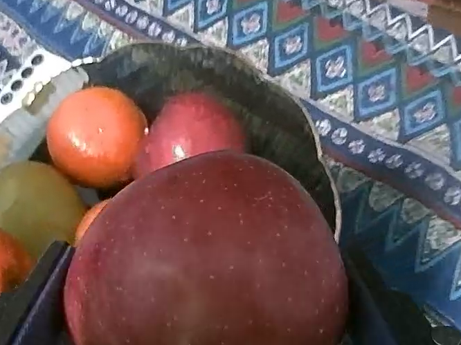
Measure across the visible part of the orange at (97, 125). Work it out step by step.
True size ≈ 6.4 cm
Endpoints: (78, 183), (110, 87)
Size in pixels = √((110 − 78)² + (183 − 87)²) = 101 px
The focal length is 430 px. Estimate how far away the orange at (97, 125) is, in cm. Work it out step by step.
Distance = focal length × true size / size in pixels = 430 × 6.4 / 101 = 27.2 cm
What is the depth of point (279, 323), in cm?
7.7
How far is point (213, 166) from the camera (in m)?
0.098
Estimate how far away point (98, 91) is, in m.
0.268
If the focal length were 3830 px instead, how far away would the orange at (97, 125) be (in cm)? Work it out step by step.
Distance = focal length × true size / size in pixels = 3830 × 6.4 / 101 = 242.7 cm
